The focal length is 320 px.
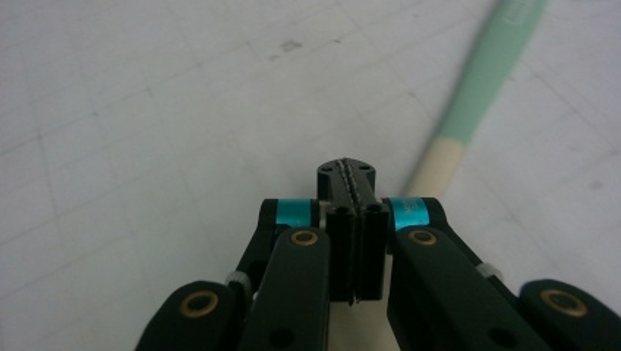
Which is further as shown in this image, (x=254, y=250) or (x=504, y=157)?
(x=504, y=157)

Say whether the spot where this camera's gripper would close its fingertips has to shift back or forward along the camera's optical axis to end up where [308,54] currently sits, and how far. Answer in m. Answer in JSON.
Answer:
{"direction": "forward", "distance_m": 0.023}

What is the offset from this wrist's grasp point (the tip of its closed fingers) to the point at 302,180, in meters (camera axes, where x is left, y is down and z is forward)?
(0.012, -0.007, 0.004)

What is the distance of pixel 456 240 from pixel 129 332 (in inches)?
4.06

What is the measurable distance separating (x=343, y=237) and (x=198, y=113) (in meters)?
0.086

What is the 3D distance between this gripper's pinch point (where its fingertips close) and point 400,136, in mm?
35

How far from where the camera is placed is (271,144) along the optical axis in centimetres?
12.2

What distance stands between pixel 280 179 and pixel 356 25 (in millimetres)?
78

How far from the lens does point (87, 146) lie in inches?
5.10

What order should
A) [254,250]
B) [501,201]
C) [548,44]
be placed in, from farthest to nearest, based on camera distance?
[548,44], [501,201], [254,250]

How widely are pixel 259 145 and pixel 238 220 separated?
0.098 ft

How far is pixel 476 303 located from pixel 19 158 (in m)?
0.169

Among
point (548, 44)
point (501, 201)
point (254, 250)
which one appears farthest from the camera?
point (548, 44)

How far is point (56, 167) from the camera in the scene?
127mm

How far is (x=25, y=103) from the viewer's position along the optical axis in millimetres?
141

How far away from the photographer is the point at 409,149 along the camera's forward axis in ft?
0.382

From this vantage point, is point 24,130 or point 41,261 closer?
point 41,261

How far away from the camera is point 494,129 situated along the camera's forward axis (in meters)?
0.117

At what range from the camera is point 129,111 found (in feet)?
0.439

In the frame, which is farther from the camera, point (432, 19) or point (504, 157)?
point (432, 19)

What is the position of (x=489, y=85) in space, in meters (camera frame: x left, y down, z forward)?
(-0.070, -0.035, 0.123)

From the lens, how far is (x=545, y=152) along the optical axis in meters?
0.112

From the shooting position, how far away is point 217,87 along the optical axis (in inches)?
5.27

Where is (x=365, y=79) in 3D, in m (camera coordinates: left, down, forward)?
(-0.023, -0.039, 0.128)

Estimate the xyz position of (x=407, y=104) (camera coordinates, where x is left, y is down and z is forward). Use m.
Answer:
(-0.038, -0.028, 0.123)

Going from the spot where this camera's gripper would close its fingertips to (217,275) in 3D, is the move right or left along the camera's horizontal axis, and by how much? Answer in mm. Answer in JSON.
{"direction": "left", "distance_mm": 40}
